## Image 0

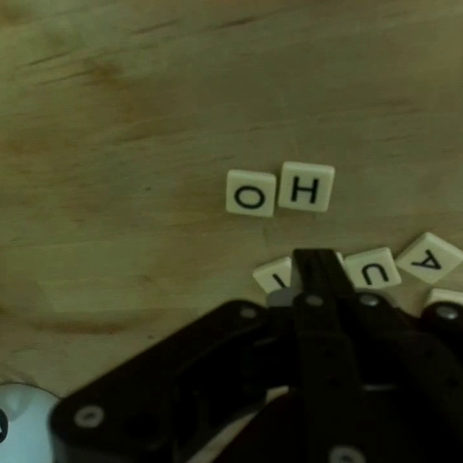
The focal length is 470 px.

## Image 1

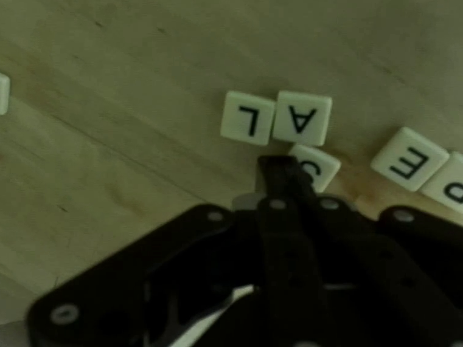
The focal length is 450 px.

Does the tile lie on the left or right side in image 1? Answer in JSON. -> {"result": "right"}
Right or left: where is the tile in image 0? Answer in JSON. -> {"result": "right"}
